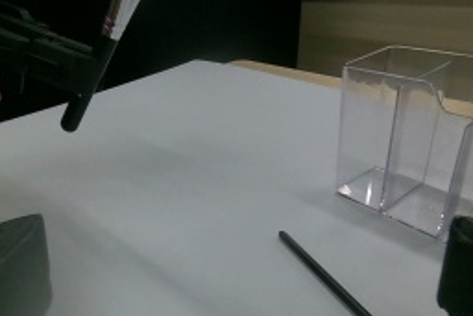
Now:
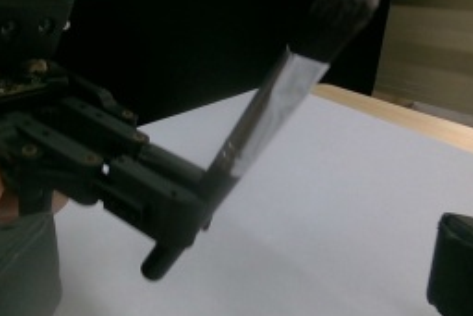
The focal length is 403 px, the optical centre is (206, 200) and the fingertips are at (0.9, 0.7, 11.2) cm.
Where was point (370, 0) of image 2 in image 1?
out of view
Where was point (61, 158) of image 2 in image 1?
[1, 37]
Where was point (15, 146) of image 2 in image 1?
out of view
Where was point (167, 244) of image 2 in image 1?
[77, 93]
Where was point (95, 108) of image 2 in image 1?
[17, 19]
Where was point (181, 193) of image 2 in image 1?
[82, 55]
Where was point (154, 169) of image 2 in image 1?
[63, 46]
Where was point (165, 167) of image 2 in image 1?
[71, 46]
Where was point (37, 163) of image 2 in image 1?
out of view
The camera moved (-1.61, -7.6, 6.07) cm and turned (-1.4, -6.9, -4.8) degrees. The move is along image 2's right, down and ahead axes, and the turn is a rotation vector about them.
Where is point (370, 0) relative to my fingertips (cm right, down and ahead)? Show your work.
In image 1: out of view, so can't triangulate
Depth by eye ≈ 10.0 cm
Right of the camera = (x − centre x) × depth / focal length = (370 − 206) × 10.0 / 403 = 4.1 cm
Down from the camera = (y − centre y) × depth / focal length = (0 − 200) × 10.0 / 403 = -5.0 cm
From the fingertips = (right, down, depth) − fingertips = (4.1, -5.0, 10.0) − (0.9, 0.7, 11.2) = (3.2, -5.7, -1.2) cm
Between the fingers? no
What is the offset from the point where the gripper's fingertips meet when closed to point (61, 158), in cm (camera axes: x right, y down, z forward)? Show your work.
In image 1: (1, 37)
Lens distortion: small
Corrected for the turn = (1, 37) rotated by (1.4, 6.9, 4.8) degrees = (71, 20)
Parallax in y = 20 − 158 = -138 px
Pixels from centre = 20 − 200 = -180 px
Depth = (focal length × move down − pixels from centre × move ahead) / parallax = (403 × (-7.6) − (-180) × 6.07) / (-138) = (-3062.8 − (-1092.6)) / (-138) = -1970.2 / (-138) = 14.3 cm
Right of the camera = (x − centre x) × depth / focal length = (61 − 206) × 14.3 / 403 = -5.1 cm
Down from the camera = (y − centre y) × depth / focal length = (158 − 200) × 14.3 / 403 = -1.5 cm
From the fingertips = (right, down, depth) − fingertips = (-5.1, -1.5, 14.3) − (0.9, 0.7, 11.2) = (-6.0, -2.2, 3.1) cm
Between the fingers? no
